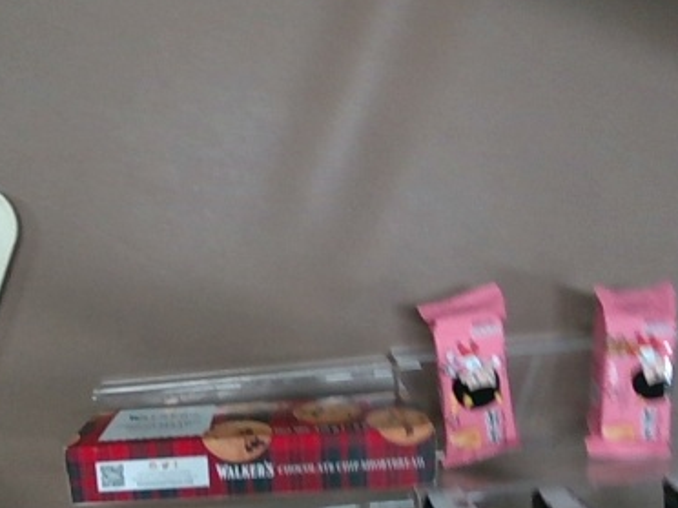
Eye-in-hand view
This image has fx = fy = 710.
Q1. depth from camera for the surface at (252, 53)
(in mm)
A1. Estimated at 548mm.

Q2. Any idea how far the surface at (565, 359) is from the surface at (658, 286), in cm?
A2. Looks like 9.3cm.

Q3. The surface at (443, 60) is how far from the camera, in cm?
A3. 56.2cm.

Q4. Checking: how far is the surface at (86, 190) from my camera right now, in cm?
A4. Looks like 53.8cm.

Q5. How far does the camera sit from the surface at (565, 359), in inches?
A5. Around 22.7in.

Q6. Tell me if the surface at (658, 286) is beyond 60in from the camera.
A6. No.

